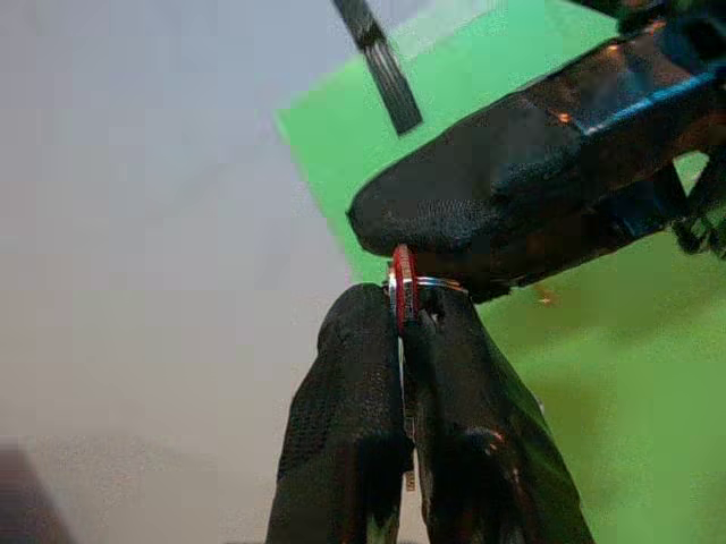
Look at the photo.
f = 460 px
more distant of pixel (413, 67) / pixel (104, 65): pixel (104, 65)
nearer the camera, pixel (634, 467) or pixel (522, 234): pixel (522, 234)
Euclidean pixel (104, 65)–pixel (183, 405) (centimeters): 26.1
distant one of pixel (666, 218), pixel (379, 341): pixel (666, 218)
